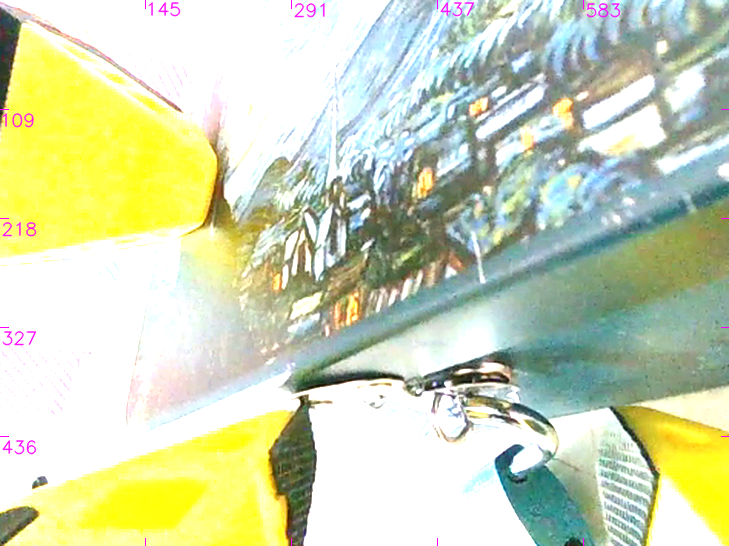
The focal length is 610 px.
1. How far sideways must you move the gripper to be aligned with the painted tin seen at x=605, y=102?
11mm right
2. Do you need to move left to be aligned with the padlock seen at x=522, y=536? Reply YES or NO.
NO
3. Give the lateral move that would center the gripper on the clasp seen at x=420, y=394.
5mm left
